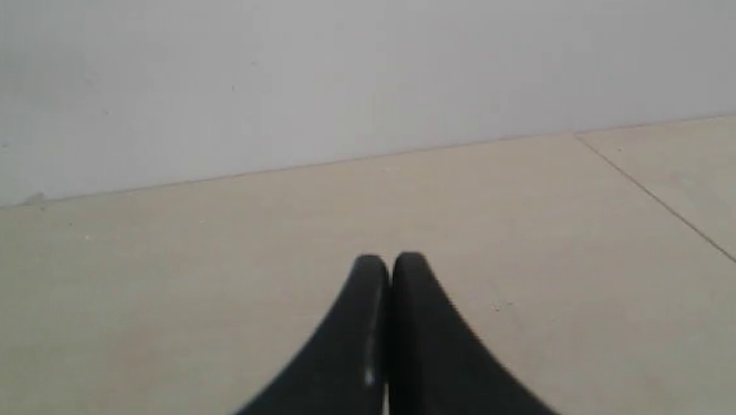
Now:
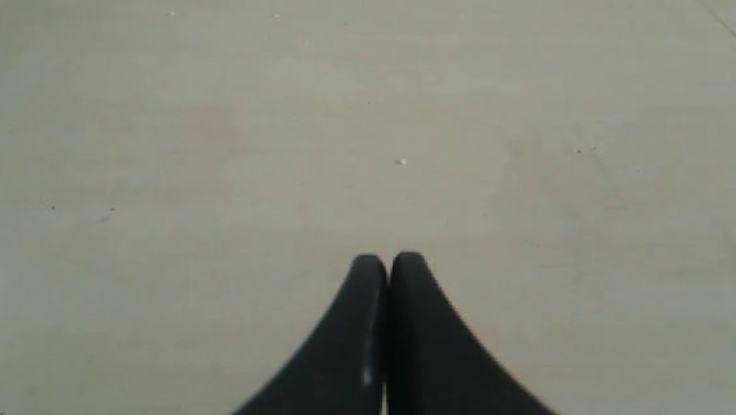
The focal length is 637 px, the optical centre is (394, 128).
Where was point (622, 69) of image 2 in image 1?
[527, 216]
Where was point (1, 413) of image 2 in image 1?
out of view
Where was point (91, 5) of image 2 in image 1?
[4, 243]
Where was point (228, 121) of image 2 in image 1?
[151, 343]
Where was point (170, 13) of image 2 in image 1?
[86, 237]
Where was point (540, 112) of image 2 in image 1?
[459, 273]
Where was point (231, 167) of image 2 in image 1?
[156, 395]
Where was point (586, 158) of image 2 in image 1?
[507, 314]
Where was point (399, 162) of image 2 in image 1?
hidden
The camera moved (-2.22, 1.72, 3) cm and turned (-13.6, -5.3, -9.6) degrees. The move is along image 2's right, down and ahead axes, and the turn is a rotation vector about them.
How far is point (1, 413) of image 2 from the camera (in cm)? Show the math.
Match in image 1: out of view, so can't triangulate
Estimated depth ~ 27.6 cm
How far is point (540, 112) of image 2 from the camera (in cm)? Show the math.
Match in image 1: (459, 273)
Lens distortion: small
Corrected for the turn = (459, 273) rotated by (13.6, 5.3, 9.6) degrees = (504, 134)
Shift in x = 504 - 540 = -36 px
Pixels from centre = 504 - 394 = 110 px
Depth = (focal length * move right - pixels from centre * move ahead) / shift = (637 * (-2.22) - 110 * 3) / (-36) = (-1414.14 - 330) / (-36) = -1744.14 / (-36) = 48.4 cm
